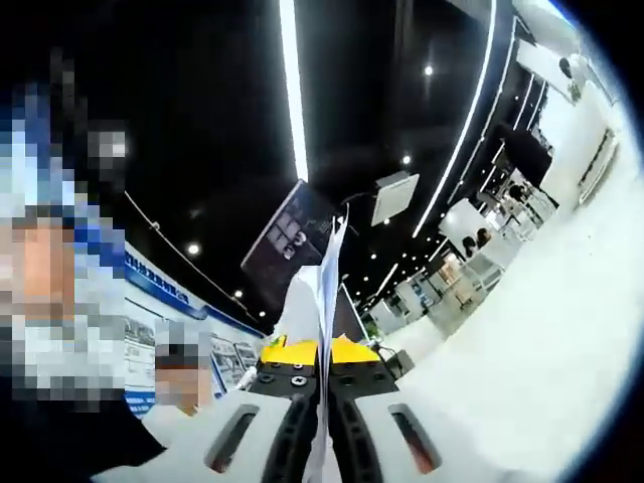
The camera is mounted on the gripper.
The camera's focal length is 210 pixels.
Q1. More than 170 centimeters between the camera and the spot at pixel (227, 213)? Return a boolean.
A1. True

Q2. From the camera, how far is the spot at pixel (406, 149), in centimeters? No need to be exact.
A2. It's about 298 centimeters away.

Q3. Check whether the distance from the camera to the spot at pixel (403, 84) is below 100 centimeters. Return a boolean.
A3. False

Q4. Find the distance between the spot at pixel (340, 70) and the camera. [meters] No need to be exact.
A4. 1.65 meters or so.

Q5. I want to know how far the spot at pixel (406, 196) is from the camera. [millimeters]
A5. It's roughly 3492 millimeters from the lens.

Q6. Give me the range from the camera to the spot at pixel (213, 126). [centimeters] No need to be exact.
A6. About 154 centimeters from the camera.

